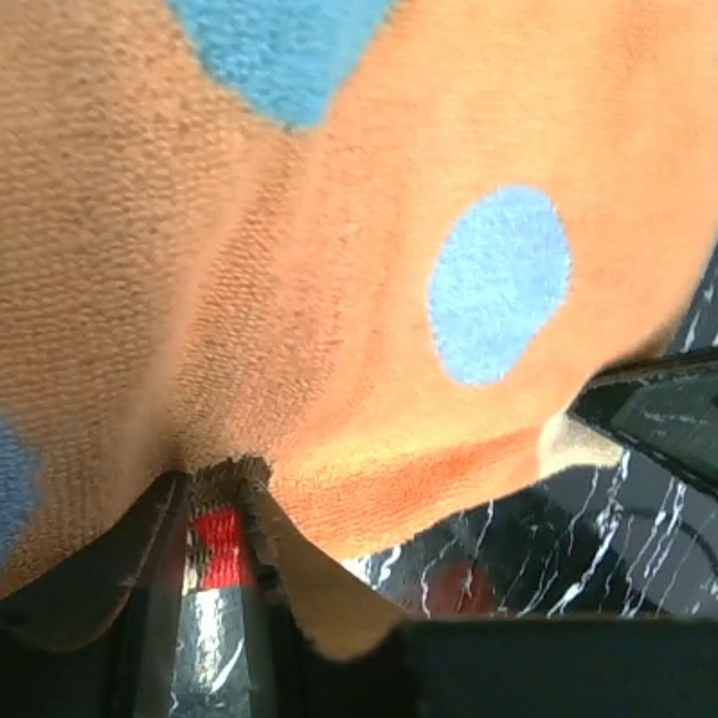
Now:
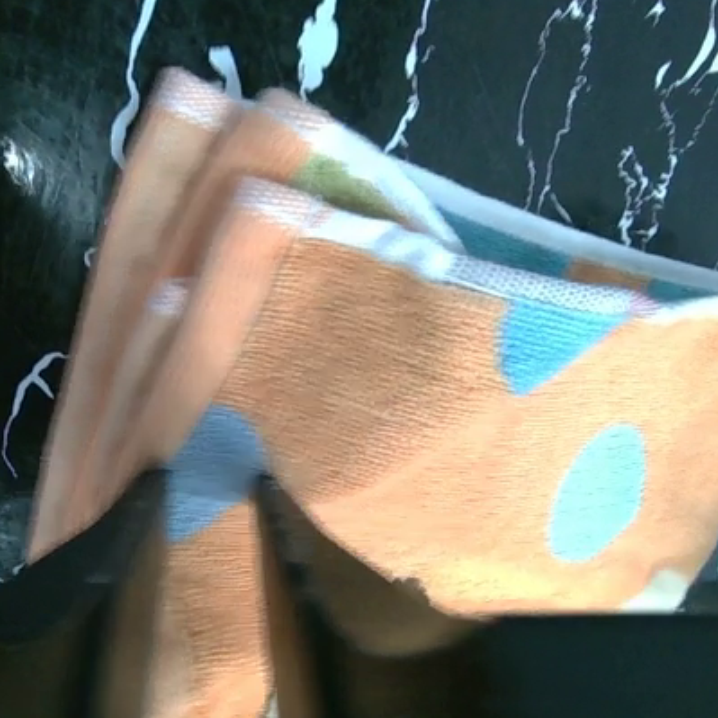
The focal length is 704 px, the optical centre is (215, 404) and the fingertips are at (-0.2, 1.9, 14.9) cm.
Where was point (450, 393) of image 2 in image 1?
[158, 148]
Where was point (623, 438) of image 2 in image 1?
[521, 204]
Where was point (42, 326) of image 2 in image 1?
out of view
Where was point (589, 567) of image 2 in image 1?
[508, 390]
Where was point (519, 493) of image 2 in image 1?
[365, 301]
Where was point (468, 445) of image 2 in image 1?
[244, 229]
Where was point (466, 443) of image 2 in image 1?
[239, 226]
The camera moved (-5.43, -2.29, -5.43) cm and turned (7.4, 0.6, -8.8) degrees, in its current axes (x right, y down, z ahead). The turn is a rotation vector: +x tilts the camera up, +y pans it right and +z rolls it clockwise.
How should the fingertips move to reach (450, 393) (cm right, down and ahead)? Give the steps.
In image 1: (158, 148)
Lens distortion: small
Without the rotation = (158, 148) rotated by (-7.4, -0.6, 8.8) degrees = (184, 240)
Disparity in x = 184 - 450 = -266 px
Pixels from centre = 184 - 215 = -31 px
Depth = (focal length · move right - pixels from centre · move ahead) / disparity = (704 · (-5.43) - (-31) · (-5.43)) / (-266) = (-3822.72 - 168.33) / (-266) = -3991.05 / (-266) = 15.0 cm
Right of the camera = (x - centre x) · depth / focal length = (450 - 215) · 15.0 / 704 = 5.0 cm
Down from the camera = (y - centre y) · depth / focal length = (393 - 404) · 15.0 / 704 = -0.2 cm
From the fingertips = (right, down, depth) - fingertips = (5.0, -0.2, 15.0) - (-0.2, 1.9, 14.9) = (5.2, -2.1, 0.1) cm
Is that point where the fingertips would close? no
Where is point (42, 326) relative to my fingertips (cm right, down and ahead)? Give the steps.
In image 1: out of view, so can't triangulate
Estimated depth ≈ 13.2 cm
Right of the camera = (x - centre x) · depth / focal length = (42 - 215) · 13.2 / 704 = -3.2 cm
Down from the camera = (y - centre y) · depth / focal length = (326 - 404) · 13.2 / 704 = -1.5 cm
From the fingertips = (right, down, depth) - fingertips = (-3.2, -1.5, 13.2) - (-0.2, 1.9, 14.9) = (-3.0, -3.4, -1.7) cm
Is that point where the fingertips would close? no
